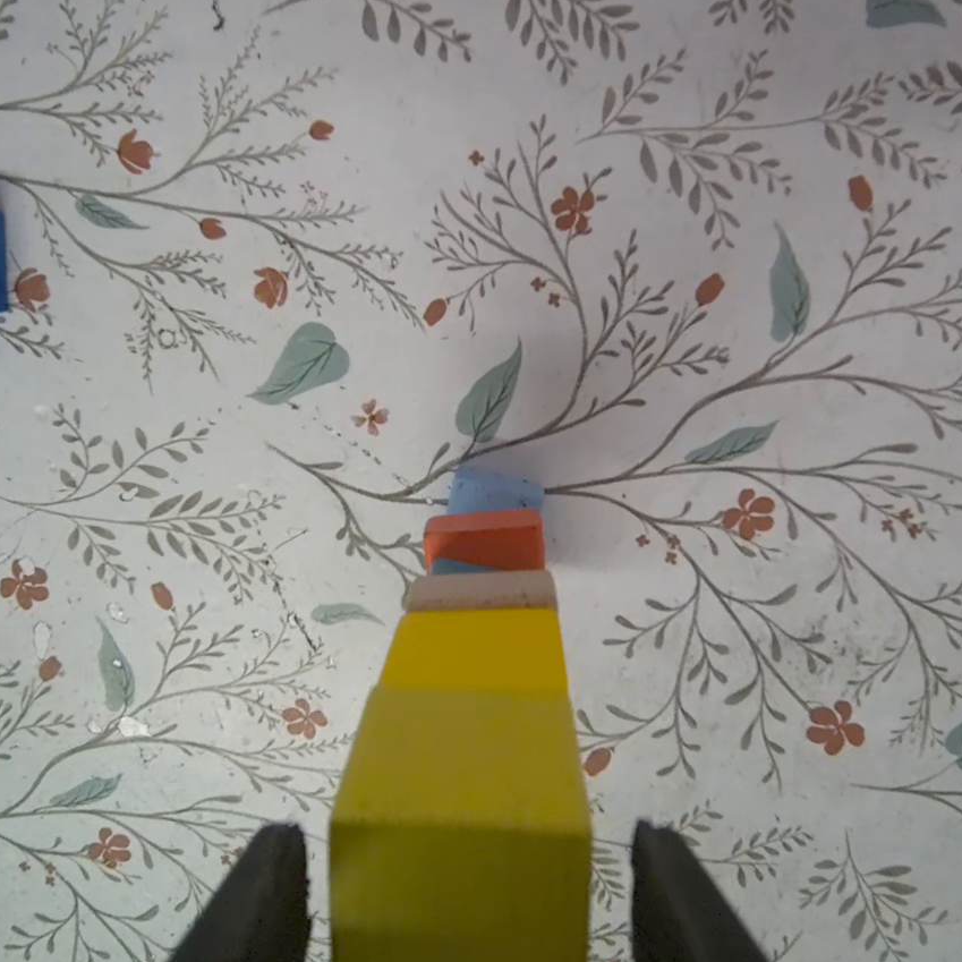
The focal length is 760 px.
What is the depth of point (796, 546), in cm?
24.6
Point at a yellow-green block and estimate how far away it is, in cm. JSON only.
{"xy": [465, 808], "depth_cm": 8.8}
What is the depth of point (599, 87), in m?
0.226
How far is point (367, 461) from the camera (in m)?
0.248
